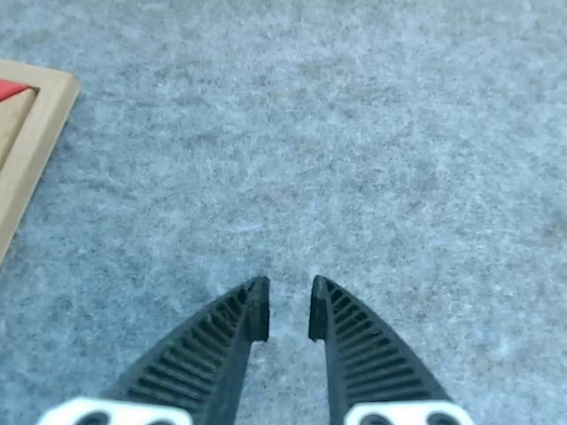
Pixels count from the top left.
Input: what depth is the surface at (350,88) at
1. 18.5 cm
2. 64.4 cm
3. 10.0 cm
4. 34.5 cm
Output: 1
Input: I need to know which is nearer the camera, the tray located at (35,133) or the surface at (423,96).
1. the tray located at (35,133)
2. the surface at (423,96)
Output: 1
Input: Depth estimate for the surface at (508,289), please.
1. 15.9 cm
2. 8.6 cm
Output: 1
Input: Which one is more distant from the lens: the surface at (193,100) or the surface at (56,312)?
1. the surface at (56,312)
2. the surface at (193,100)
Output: 2
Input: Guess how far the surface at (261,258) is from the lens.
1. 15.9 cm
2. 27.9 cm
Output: 1
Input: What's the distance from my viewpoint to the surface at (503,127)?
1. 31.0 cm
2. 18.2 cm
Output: 2
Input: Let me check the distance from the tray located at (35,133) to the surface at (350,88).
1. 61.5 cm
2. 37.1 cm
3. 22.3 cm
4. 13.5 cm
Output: 4
